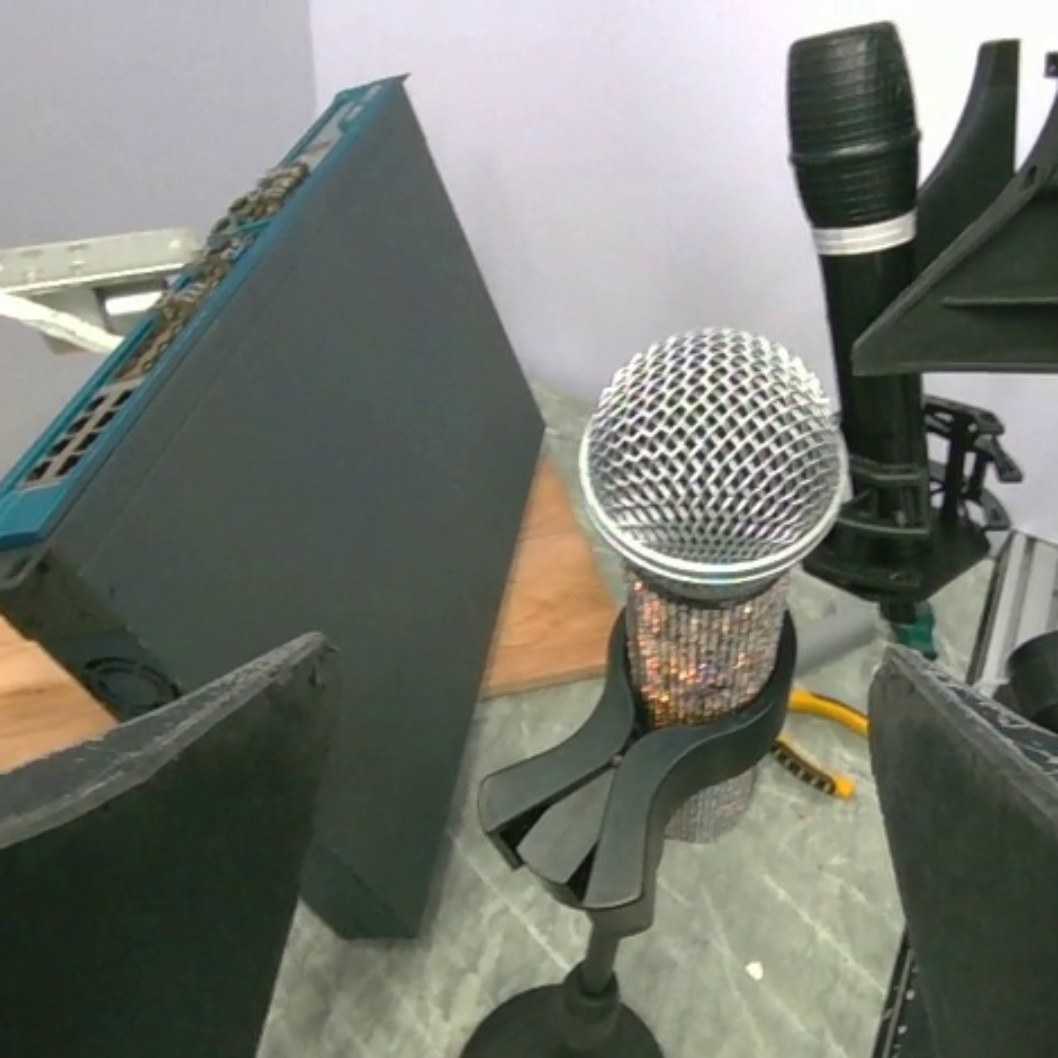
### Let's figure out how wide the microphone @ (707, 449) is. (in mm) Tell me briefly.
Looks like 45 mm.

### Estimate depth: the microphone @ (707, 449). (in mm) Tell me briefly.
Close to 176 mm.

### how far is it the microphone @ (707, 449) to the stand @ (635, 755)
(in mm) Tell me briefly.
Close to 99 mm.

